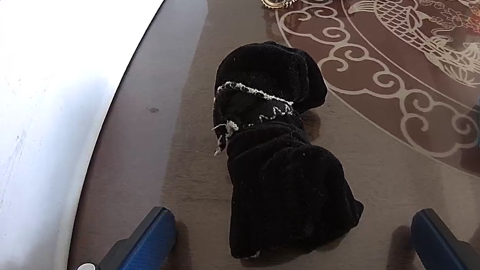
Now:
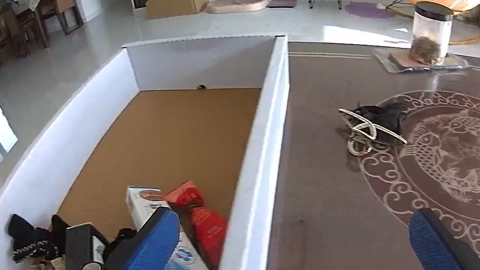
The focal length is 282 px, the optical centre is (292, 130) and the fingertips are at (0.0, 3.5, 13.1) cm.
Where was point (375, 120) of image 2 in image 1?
out of view
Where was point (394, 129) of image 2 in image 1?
out of view
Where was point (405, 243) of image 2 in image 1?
[357, 143]
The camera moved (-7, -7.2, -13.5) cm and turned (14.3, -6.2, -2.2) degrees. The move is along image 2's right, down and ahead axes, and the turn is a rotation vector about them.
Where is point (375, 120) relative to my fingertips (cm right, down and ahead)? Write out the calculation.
Same point in image 1: out of view, so can't triangulate
Depth by eye ≈ 36.4 cm
Right of the camera ≈ 11.1 cm
Down from the camera ≈ -1.3 cm
From the fingertips = (right, down, depth) − fingertips = (11.1, -1.3, 36.4) − (0.0, 3.5, 13.1) = (11.1, -4.8, 23.3) cm
If I closed now, would that point be between the fingertips? no
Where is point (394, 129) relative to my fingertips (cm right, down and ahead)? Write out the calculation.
Same point in image 1: out of view, so can't triangulate
Depth by eye ≈ 35.4 cm
Right of the camera ≈ 13.4 cm
Down from the camera ≈ -0.1 cm
From the fingertips = (right, down, depth) − fingertips = (13.4, -0.1, 35.4) − (0.0, 3.5, 13.1) = (13.4, -3.6, 22.3) cm
If I closed now, would that point be between the fingertips? no
